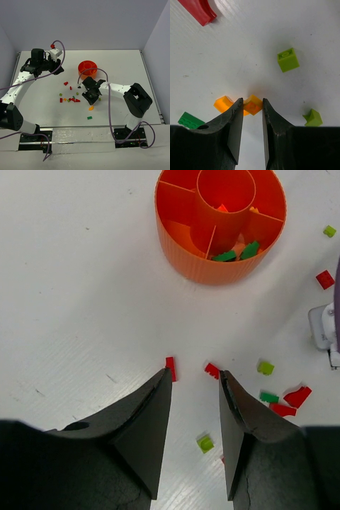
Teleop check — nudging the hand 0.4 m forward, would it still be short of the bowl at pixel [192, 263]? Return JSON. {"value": false}
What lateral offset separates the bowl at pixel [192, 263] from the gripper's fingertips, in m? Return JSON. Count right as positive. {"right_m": -0.011}
